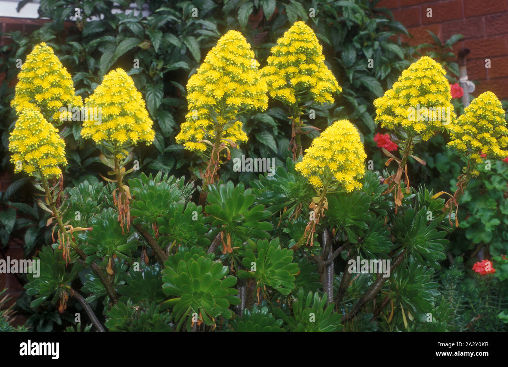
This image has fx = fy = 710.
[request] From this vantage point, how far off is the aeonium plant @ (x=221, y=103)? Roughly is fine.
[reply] 1.89m
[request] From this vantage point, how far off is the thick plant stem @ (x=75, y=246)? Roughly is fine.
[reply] 1.90m
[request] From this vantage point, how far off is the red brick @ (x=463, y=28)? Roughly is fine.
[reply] 3.47m
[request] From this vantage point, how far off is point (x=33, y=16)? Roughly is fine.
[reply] 3.34m
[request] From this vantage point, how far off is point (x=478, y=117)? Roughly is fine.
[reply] 1.99m
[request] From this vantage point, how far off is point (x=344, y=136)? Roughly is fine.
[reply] 1.80m
